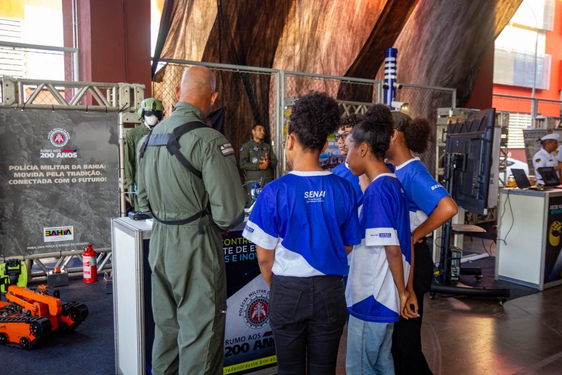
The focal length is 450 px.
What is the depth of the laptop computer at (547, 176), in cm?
571.1
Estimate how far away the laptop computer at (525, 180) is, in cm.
543.0
